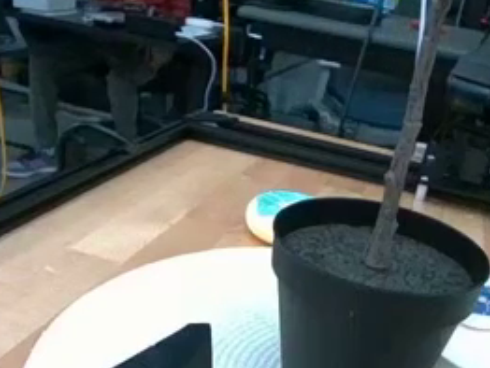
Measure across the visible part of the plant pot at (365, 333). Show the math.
Physical size: about 10.0 cm
Opposite edges: (279, 311), (470, 311)
Size in pixels = 470 - 279 = 191 px
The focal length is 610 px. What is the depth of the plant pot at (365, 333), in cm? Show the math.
Depth = focal length * physical size / size in pixels = 610 * 10.0 / 191 = 31.9 cm
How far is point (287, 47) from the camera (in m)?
1.13
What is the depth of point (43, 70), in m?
2.17
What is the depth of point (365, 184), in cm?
75.2
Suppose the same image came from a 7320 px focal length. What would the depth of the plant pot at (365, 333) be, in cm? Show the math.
Depth = focal length * physical size / size in pixels = 7320 * 10.0 / 191 = 383.2 cm
